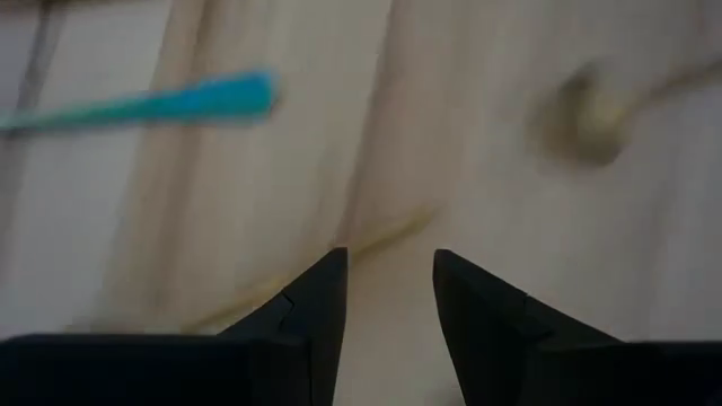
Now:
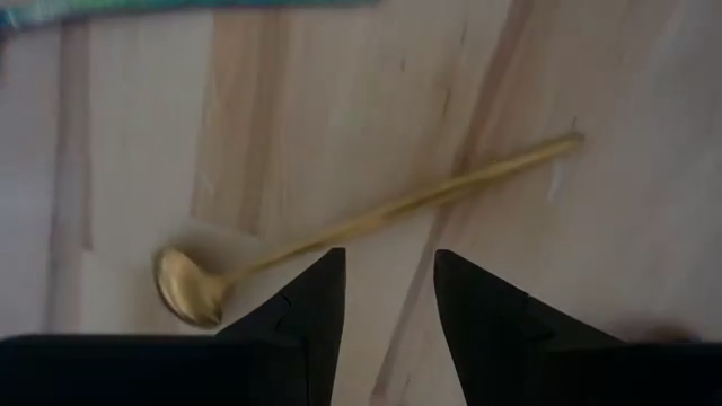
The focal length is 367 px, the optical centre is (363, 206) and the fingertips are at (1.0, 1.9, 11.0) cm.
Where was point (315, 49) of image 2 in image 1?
[222, 152]
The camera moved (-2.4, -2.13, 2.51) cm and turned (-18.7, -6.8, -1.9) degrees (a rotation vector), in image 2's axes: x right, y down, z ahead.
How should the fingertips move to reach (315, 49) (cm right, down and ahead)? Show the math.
In image 1: (222, 152)
Lens distortion: small
Without the rotation = (222, 152) rotated by (18.7, 6.8, 1.9) degrees = (262, 19)
Shift in x = 262 - 315 = -53 px
Pixels from centre = 262 - 363 = -101 px
Depth = (focal length * move right - pixels from centre * move ahead) / shift = (367 * (-2.4) - (-101) * 2.51) / (-53) = (-880.8 - (-253.51)) / (-53) = -627.29 / (-53) = 11.8 cm
Right of the camera = (x - centre x) * depth / focal length = (315 - 363) * 11.8 / 367 = -1.5 cm
Down from the camera = (y - centre y) * depth / focal length = (49 - 206) * 11.8 / 367 = -5.0 cm
From the fingertips = (right, down, depth) - fingertips = (-1.5, -5.0, 11.8) - (1.0, 1.9, 11.0) = (-2.5, -6.9, 0.8) cm
Would the fingertips close on that exact spot? no
